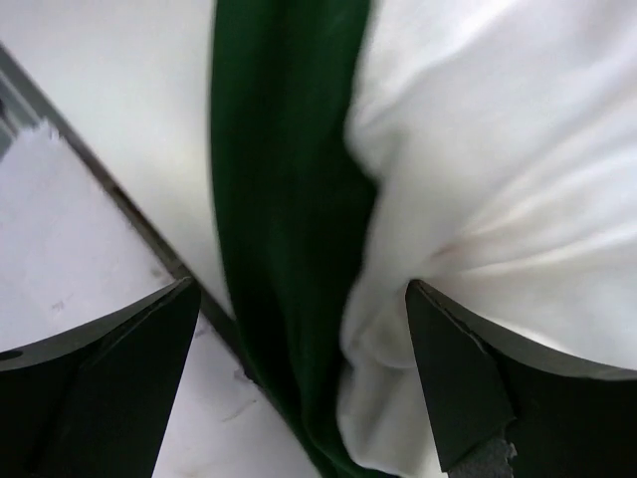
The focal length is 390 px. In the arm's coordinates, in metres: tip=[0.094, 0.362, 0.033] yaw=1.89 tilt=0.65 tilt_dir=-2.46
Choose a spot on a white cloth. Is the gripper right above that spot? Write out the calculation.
White cloth: pixel (492, 126)
Going straight down, the gripper lands at: (308, 280)
Offset right in the picture: about 0.063 m
Offset up in the picture: about 0.060 m
Picture right, in the arm's axes = (cos(yaw), sin(yaw)) = (cos(1.89), sin(1.89)) = (-0.314, 0.949)
Picture up, in the arm's axes = (-sin(yaw), cos(yaw)) = (-0.949, -0.314)
Move = offset right * picture right + offset up * picture up = 0.063 * (-0.314, 0.949) + 0.060 * (-0.949, -0.314) = (-0.077, 0.041) m
Goal = tip + move = (0.094, 0.362) + (-0.077, 0.041) = (0.017, 0.403) m
Length of the move = sqrt((-0.077)^2 + 0.041^2) = 0.087 m
Lined up (within 0.02 m)? 0.087 >= 0.02, so no
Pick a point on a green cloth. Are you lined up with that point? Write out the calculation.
Green cloth: pixel (295, 199)
Going straight down, the gripper lands at: (308, 280)
Offset right in the picture: about -0.006 m
Offset up in the picture: about 0.033 m
Picture right, in the arm's axes = (cos(yaw), sin(yaw)) = (cos(1.89), sin(1.89)) = (-0.314, 0.949)
Picture up, in the arm's axes = (-sin(yaw), cos(yaw)) = (-0.949, -0.314)
Move = offset right * picture right + offset up * picture up = -0.006 * (-0.314, 0.949) + 0.033 * (-0.949, -0.314) = (-0.029, -0.016) m
Goal = tip + move = (0.094, 0.362) + (-0.029, -0.016) = (0.065, 0.346) m
Length of the move = sqrt((-0.029)^2 + (-0.016)^2) = 0.033 m
Lined up (within 0.02 m)? 0.033 >= 0.02, so no
